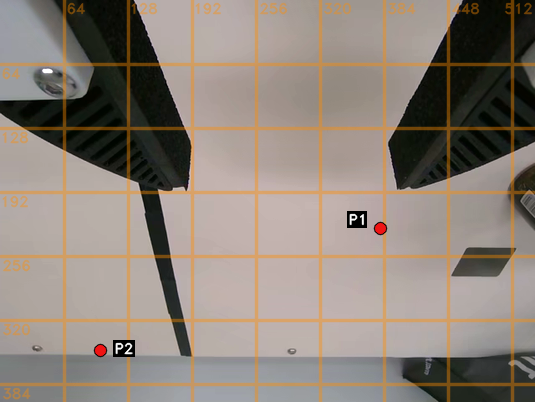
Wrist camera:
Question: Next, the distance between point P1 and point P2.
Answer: 18.5 inches

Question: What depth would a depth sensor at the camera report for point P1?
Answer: It's roughly 13.6 inches from the lens.

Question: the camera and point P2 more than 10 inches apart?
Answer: Yes

